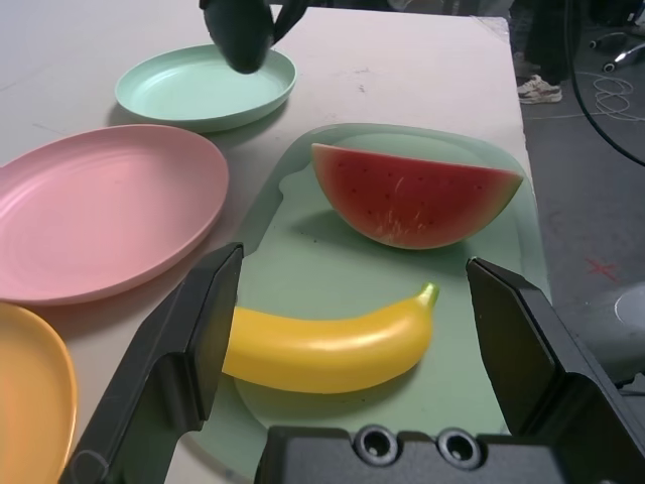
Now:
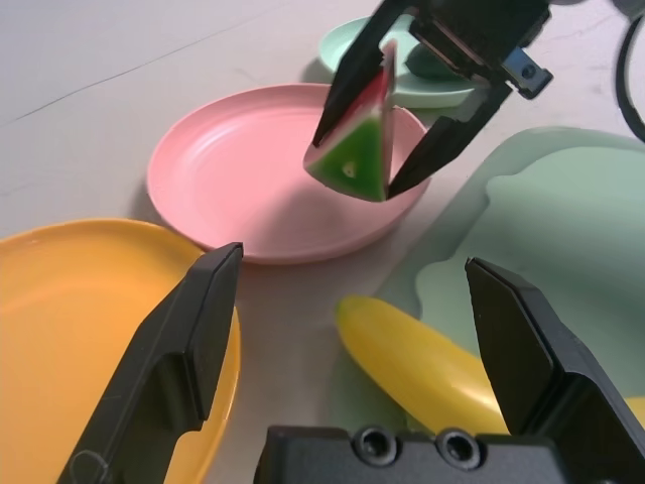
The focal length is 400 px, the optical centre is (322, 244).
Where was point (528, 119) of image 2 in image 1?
[308, 123]
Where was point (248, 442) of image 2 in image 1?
hidden
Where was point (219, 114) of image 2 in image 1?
[17, 171]
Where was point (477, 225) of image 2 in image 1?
[276, 217]
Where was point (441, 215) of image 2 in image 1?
[247, 216]
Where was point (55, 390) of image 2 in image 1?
out of view
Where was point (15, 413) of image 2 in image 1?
out of view
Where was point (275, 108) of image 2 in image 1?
[79, 155]
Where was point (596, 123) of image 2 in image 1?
[359, 117]
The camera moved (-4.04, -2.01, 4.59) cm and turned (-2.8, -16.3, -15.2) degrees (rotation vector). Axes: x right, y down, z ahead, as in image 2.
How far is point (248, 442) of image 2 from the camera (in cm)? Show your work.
In image 1: hidden, so can't triangulate
Estimated depth ≈ 18.3 cm
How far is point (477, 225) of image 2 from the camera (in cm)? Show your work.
In image 1: (276, 217)
Lens distortion: small
With the camera's turn undone = (276, 217) rotated by (2.8, 16.3, 15.2) degrees = (401, 201)
Disparity in x = 401 − 477 = -76 px
Pixels from centre = 401 − 322 = 79 px
Depth = (focal length × move right − pixels from centre × move ahead) ÷ disparity = (400 × (-4.04) − 79 × 4.59) ÷ (-76) = (-1616 − 362.61) ÷ (-76) = -1978.61 ÷ (-76) = 26.0 cm
